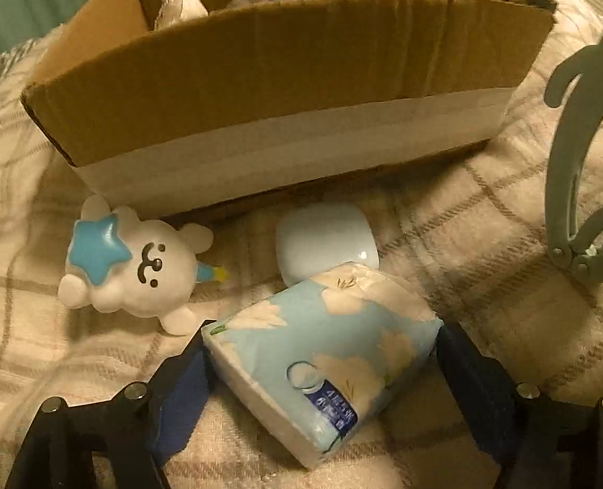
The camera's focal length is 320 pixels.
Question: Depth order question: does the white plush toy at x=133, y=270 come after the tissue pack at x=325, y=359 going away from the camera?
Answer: yep

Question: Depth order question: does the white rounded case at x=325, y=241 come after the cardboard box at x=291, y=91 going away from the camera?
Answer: yep

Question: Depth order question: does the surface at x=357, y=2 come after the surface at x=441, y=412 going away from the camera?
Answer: nope

